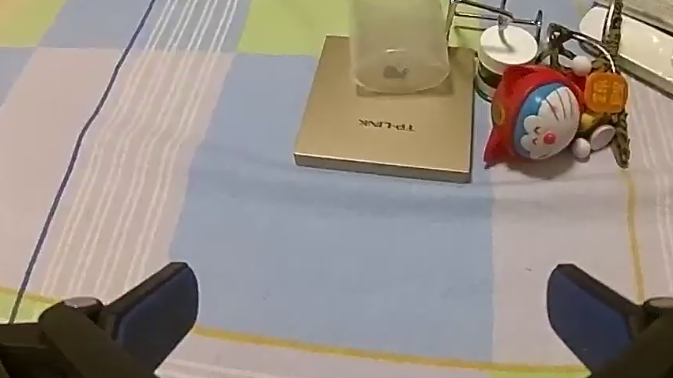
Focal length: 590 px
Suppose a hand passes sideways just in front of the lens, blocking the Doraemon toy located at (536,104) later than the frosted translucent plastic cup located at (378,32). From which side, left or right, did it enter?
Left
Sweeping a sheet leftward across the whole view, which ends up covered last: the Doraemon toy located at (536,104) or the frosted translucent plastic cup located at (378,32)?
The frosted translucent plastic cup
